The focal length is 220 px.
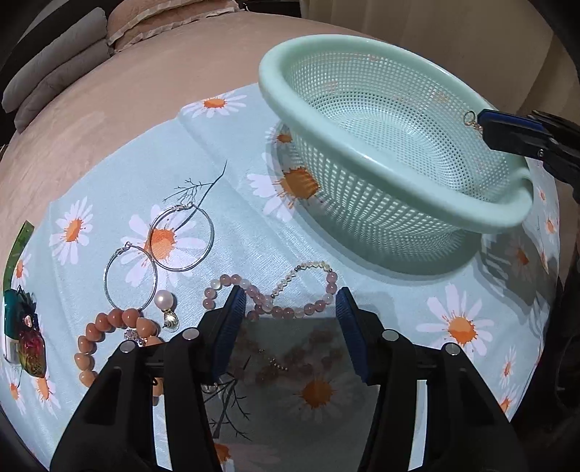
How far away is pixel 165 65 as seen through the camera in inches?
10.68

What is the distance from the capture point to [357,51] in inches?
5.90

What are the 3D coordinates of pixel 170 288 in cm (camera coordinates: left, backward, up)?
(6.9, -11.5, -3.0)

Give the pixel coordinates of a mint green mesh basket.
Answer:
(363, 153)

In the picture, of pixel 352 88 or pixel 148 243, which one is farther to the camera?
pixel 352 88

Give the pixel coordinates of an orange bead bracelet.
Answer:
(105, 334)

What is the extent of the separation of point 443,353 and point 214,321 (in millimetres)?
92

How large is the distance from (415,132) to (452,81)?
2.98 inches

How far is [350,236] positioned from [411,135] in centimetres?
14.4

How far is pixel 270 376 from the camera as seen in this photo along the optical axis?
0.325 ft

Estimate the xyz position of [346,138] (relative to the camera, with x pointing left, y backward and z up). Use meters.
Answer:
(-0.020, -0.073, 0.035)

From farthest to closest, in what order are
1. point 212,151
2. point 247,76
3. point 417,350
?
point 247,76, point 212,151, point 417,350

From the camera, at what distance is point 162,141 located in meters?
0.163

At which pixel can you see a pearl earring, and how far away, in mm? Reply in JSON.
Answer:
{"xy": [165, 303], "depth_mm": 109}

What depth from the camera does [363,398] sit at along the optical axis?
3.69 inches

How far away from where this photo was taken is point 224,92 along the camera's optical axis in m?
0.204

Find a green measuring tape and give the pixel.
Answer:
(18,247)

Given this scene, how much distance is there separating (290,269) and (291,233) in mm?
22

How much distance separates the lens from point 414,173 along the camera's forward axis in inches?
2.69

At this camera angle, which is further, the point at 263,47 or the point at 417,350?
the point at 263,47

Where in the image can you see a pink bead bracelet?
(290, 309)

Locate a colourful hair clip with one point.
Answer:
(31,349)

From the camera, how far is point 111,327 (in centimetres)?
9.7
